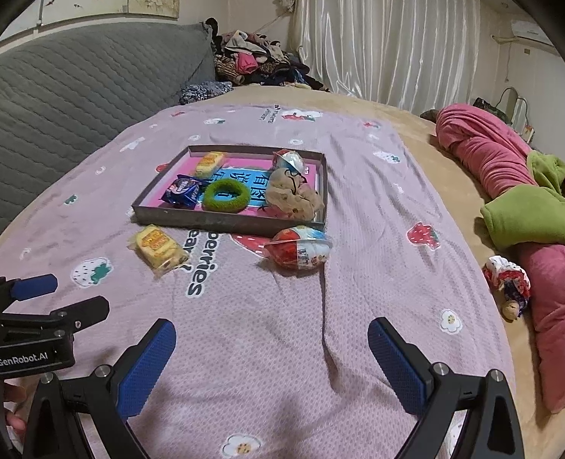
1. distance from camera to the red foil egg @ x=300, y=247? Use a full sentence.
Along the camera's viewing axis, the red foil egg @ x=300, y=247 is 9.8 inches out.
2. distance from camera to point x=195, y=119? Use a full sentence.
Along the camera's viewing axis, point x=195, y=119 is 27.6 inches out.
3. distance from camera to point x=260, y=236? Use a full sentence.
Along the camera's viewing axis, point x=260, y=236 is 12.6 inches out.
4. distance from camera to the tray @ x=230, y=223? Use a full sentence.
Along the camera's viewing axis, the tray @ x=230, y=223 is 12.5 inches out.
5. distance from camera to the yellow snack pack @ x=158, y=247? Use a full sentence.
Along the camera's viewing axis, the yellow snack pack @ x=158, y=247 is 10.3 inches out.
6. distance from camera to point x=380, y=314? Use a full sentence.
Along the camera's viewing axis, point x=380, y=314 is 8.8 inches out.
